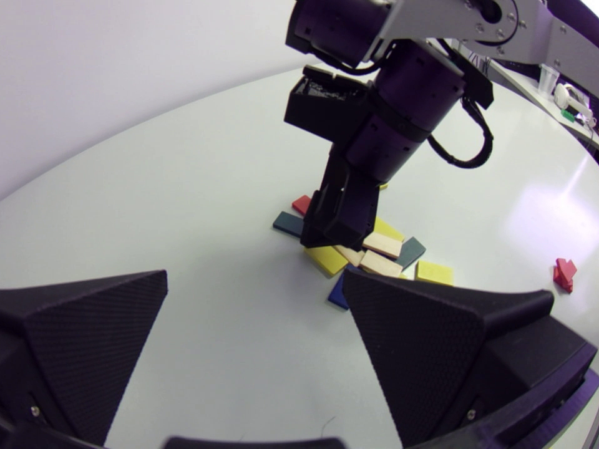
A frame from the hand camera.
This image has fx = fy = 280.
From the viewpoint of this photo, the surface at x=279, y=393 is 19 cm away.
The direct distance between the surface at x=279, y=393 and the surface at x=87, y=130 works out to 54 cm.
From the lens, the surface at x=304, y=270 is about 27 cm away.
In this image, the depth of the surface at x=362, y=257 is roughly 27 cm.
Going straight from the surface at x=362, y=257 to the surface at x=428, y=391 covers 22 cm.
The camera is separated from the surface at x=87, y=130 by 41 cm.
